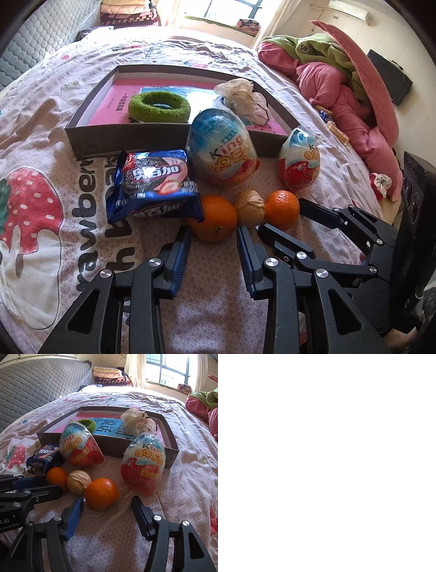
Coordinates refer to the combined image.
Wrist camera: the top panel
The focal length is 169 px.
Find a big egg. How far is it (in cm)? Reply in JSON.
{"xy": [223, 148], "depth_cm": 11.5}
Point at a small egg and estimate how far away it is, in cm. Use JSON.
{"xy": [300, 161], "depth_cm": 15.3}
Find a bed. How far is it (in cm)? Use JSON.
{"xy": [321, 131], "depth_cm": 36.4}
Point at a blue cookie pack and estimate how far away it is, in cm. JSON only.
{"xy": [152, 182], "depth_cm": 10.3}
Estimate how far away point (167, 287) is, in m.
0.065
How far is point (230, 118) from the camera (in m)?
0.120
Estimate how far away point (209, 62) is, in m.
0.427
